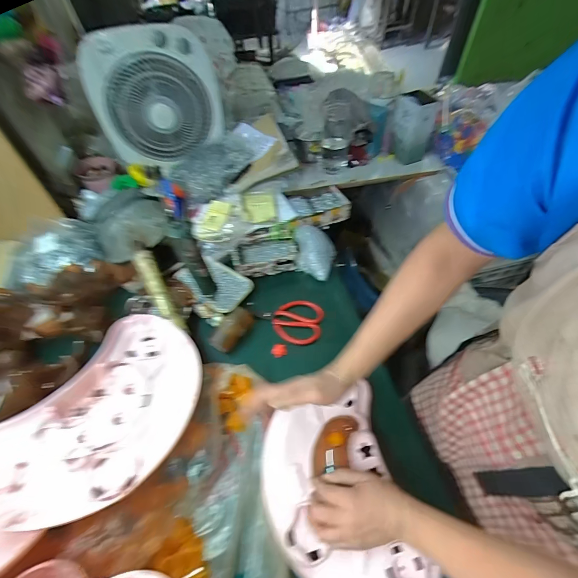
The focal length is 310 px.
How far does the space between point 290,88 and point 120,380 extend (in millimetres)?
1391

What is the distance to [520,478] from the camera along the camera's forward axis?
0.393 meters

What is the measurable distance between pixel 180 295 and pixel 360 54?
102.6cm

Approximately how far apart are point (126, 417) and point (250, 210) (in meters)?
0.562

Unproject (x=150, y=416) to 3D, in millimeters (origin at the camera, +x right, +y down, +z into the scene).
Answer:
(-220, 202, 495)

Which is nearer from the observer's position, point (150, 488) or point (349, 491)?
point (349, 491)

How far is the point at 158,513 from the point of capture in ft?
1.512

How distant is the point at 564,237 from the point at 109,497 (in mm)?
573

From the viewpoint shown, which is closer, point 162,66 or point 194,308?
point 194,308

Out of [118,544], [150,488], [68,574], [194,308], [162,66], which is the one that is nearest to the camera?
[68,574]

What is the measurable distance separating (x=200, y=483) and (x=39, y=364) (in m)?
0.360

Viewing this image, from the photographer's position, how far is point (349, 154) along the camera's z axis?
3.214 ft

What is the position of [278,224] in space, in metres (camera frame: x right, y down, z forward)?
(-0.026, -0.167, 0.802)

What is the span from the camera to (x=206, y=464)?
1.665 feet

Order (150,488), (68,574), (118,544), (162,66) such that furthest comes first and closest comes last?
(162,66)
(150,488)
(118,544)
(68,574)

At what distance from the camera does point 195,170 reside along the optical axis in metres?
0.869

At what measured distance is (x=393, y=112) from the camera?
92.2cm

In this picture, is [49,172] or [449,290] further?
[49,172]

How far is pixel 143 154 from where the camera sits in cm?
95.4

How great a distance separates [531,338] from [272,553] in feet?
1.459

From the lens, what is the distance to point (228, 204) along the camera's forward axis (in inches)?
32.18

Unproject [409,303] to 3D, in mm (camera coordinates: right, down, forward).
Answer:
(158, 19, 408)

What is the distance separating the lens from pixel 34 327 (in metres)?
0.655
